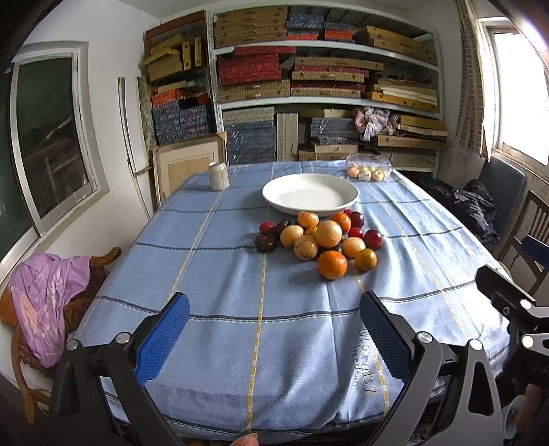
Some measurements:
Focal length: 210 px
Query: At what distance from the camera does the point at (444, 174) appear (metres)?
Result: 1.423 metres
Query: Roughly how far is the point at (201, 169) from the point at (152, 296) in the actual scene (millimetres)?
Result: 1393 millimetres
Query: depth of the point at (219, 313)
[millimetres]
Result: 280 millimetres
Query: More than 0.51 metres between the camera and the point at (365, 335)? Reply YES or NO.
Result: NO
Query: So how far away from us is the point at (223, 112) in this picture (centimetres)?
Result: 140.5 centimetres
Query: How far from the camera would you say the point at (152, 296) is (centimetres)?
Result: 29.9 centimetres
